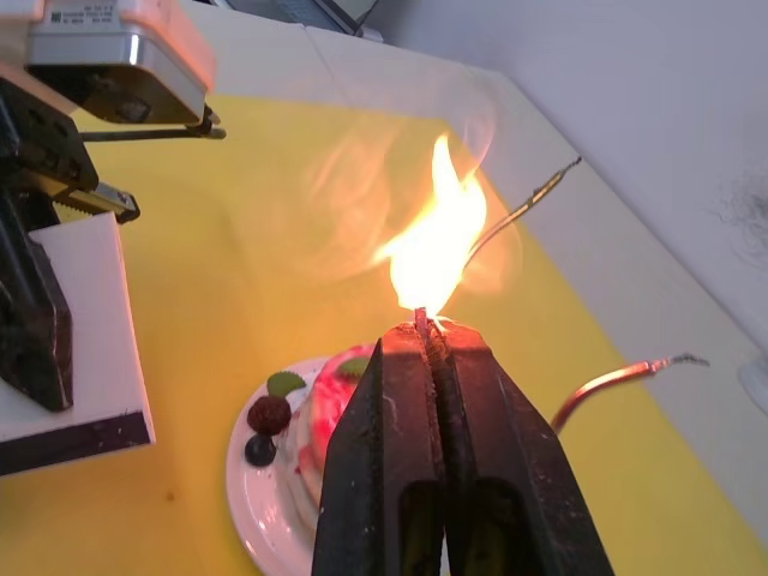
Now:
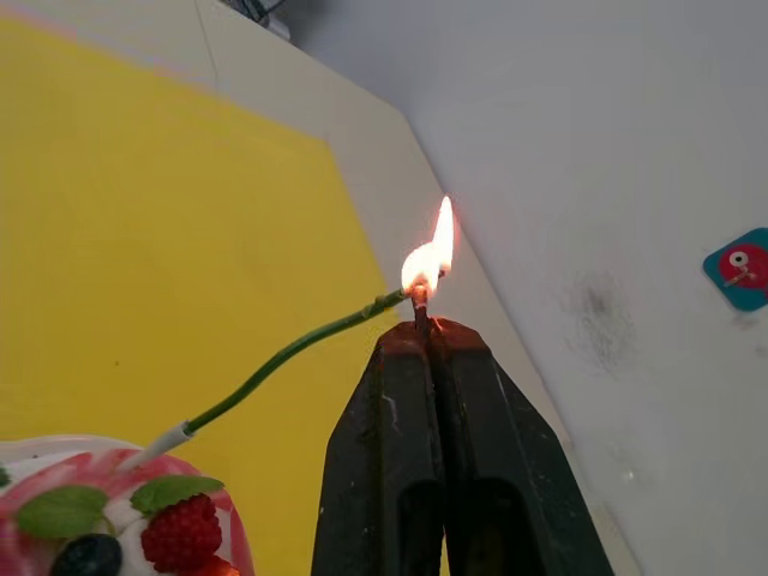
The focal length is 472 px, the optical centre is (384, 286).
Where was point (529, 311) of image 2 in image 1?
[684, 232]
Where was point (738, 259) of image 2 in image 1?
out of view
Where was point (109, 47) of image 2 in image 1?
[265, 93]
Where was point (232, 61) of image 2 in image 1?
[350, 75]
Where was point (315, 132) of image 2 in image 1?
[431, 114]
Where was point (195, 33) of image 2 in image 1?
[317, 62]
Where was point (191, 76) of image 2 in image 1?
[324, 97]
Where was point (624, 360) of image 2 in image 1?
out of view
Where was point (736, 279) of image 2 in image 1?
out of view
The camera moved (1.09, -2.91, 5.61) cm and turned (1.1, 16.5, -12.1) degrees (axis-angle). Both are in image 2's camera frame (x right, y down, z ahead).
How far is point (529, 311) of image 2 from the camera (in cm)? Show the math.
Match in image 1: (684, 232)
Lens distortion: small
Corrected for the turn = (684, 232) rotated by (-1.1, -16.5, 12.1) degrees = (522, 290)
Shift in y = 290 − 311 = -21 px
Pixels from centre = 290 − 286 = 4 px
Depth = (focal length × move down − pixels from centre × move ahead) ÷ shift = (472 × (-2.91) − 4 × 5.61) ÷ (-21) = (-1373.52 − 22.44) ÷ (-21) = -1395.96 ÷ (-21) = 66.5 cm
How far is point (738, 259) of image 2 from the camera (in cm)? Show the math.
Match in image 1: out of view, so can't triangulate
Depth ≈ 51.1 cm
